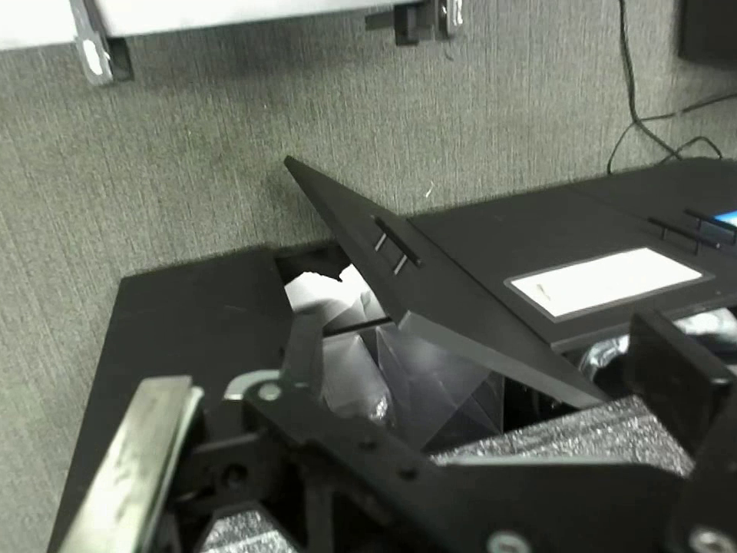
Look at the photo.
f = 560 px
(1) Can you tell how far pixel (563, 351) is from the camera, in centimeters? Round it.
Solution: The depth is 79 centimeters.
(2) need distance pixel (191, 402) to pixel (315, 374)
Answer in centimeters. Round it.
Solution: I get 3 centimeters.
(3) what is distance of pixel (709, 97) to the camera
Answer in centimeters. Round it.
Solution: Roughly 147 centimeters.
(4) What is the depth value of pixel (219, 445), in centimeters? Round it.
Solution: Somewhere near 11 centimeters.
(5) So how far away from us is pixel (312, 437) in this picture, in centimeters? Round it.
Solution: 9 centimeters, roughly.
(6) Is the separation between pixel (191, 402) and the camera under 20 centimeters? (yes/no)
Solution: yes
